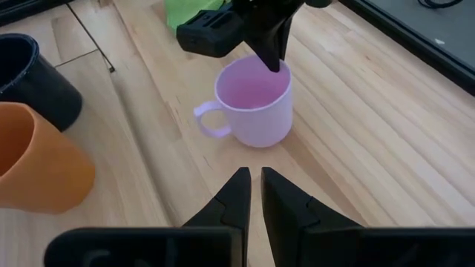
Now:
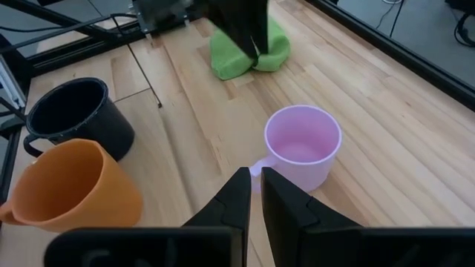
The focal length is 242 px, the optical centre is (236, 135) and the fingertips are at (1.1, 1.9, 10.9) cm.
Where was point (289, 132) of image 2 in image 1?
[240, 83]
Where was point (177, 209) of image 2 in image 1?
[133, 173]
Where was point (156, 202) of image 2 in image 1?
[111, 168]
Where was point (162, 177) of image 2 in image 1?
[115, 143]
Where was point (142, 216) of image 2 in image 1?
[96, 182]
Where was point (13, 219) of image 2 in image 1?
out of view
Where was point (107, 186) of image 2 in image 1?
[42, 152]
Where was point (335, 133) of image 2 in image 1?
[285, 78]
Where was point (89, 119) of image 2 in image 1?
[17, 80]
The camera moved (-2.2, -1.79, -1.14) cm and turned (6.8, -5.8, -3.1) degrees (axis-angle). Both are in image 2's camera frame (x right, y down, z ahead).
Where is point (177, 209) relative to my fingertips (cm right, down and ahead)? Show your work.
Match in image 1: (133, 173)
Lens distortion: small
With the camera's turn undone = (133, 173) rotated by (-6.8, 5.8, 3.1) degrees = (156, 196)
Disparity in x = 156 - 177 = -21 px
Pixels from centre = 156 - 236 = -80 px
Depth = (focal length × move right - pixels from centre × move ahead) / disparity = (242 × (-2.2) - (-80) × (-1.14)) / (-21) = (-532.4 - 91.2) / (-21) = -623.6 / (-21) = 29.7 cm
Right of the camera = (x - centre x) × depth / focal length = (177 - 236) × 29.7 / 242 = -7.2 cm
Down from the camera = (y - centre y) × depth / focal length = (209 - 135) × 29.7 / 242 = 9.1 cm
Offset = (right, down, depth) - fingertips = (-7.2, 9.1, 29.7) - (1.1, 1.9, 10.9) = (-8.3, 7.2, 18.8) cm
Between the fingers? no
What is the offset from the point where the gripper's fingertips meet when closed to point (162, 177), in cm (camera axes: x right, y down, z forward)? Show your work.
Match in image 1: (115, 143)
Lens distortion: small
With the camera's turn undone = (115, 143) rotated by (-6.8, 5.8, 3.1) degrees = (142, 165)
Disparity in x = 142 - 162 = -20 px
Pixels from centre = 142 - 236 = -94 px
Depth = (focal length × move right - pixels from centre × move ahead) / disparity = (242 × (-2.2) - (-94) × (-1.14)) / (-20) = (-532.4 - 107.16) / (-20) = -639.56 / (-20) = 32.0 cm
Right of the camera = (x - centre x) × depth / focal length = (162 - 236) × 32.0 / 242 = -9.8 cm
Down from the camera = (y - centre y) × depth / focal length = (177 - 135) × 32.0 / 242 = 5.6 cm
Offset = (right, down, depth) - fingertips = (-9.8, 5.6, 32.0) - (1.1, 1.9, 10.9) = (-10.9, 3.7, 21.1) cm
Between the fingers? no
